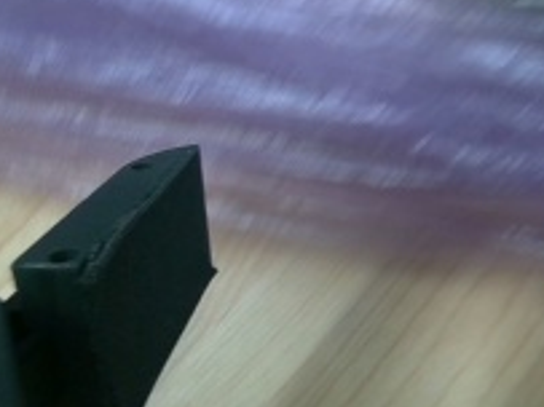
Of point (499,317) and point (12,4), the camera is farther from point (12,4).
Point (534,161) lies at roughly 13.8 cm from the camera.
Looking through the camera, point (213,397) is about 12.8 cm away.
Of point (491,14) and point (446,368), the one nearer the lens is point (446,368).
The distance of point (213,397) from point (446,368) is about 4.9 cm.
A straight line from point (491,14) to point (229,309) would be 11.0 cm long.
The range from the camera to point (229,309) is 13.7 cm.
